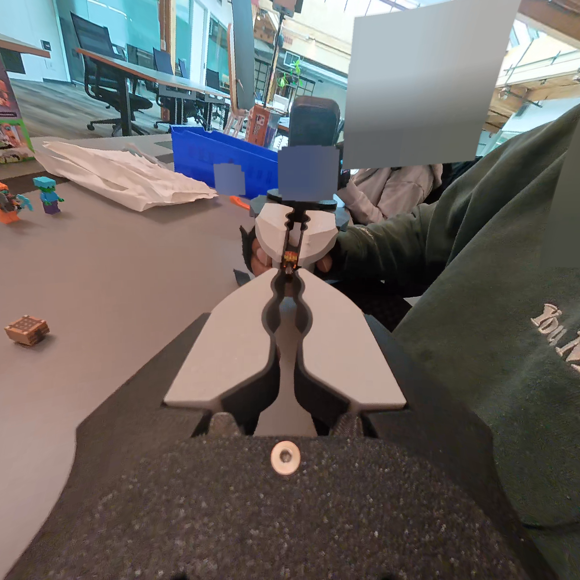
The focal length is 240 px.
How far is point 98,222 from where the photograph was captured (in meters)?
0.34

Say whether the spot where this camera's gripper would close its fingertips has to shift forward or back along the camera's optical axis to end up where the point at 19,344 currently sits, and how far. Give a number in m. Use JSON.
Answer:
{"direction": "forward", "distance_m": 0.046}

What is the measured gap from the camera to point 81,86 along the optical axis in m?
4.57

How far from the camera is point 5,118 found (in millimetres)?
381

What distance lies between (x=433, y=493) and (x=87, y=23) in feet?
14.10

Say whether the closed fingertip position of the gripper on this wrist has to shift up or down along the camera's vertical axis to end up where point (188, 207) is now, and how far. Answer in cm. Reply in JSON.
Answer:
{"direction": "up", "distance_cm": 14.9}

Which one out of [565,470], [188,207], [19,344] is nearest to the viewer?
[565,470]

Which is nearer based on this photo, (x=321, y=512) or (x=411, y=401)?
(x=321, y=512)

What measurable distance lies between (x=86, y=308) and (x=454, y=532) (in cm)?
29.4

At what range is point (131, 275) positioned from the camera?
283mm

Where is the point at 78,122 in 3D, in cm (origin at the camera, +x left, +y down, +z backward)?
(259.4, -206.3, -299.1)

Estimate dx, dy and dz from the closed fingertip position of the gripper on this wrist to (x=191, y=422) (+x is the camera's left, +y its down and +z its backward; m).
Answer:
(0.022, 0.041, 0.085)

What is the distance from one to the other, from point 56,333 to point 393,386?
0.865 feet

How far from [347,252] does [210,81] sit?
6.45 m

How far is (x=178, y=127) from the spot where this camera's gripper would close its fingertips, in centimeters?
62.2

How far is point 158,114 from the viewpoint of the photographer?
179.24 inches

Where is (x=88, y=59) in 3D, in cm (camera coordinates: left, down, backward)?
(206.2, -236.8, -249.6)

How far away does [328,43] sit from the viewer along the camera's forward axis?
482.6 cm

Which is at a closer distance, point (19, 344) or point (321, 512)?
point (321, 512)

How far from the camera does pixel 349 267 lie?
341mm

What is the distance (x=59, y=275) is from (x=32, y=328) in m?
0.09

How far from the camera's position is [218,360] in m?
0.07

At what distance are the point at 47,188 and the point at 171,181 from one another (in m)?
0.21

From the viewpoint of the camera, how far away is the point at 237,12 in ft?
2.60

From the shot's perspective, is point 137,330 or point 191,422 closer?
point 191,422

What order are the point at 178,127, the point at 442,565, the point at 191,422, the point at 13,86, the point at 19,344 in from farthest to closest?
the point at 13,86
the point at 178,127
the point at 19,344
the point at 191,422
the point at 442,565

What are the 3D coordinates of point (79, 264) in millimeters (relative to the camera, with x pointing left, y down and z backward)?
(236, -29, -272)
